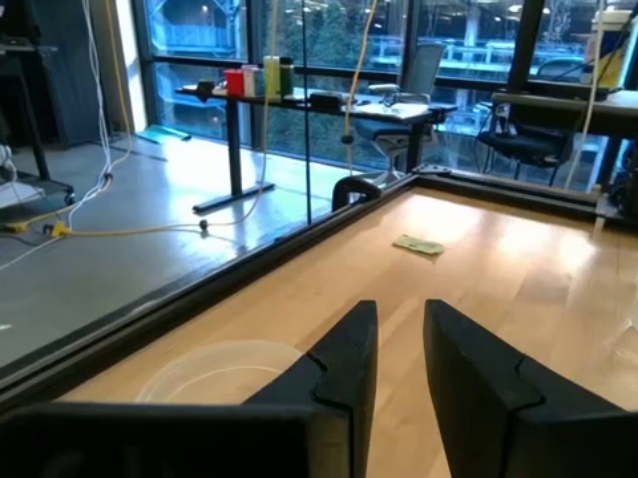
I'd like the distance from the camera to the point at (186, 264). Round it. Approx. 225 cm.
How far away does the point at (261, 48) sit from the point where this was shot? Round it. Approx. 380 cm.
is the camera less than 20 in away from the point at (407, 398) Yes.
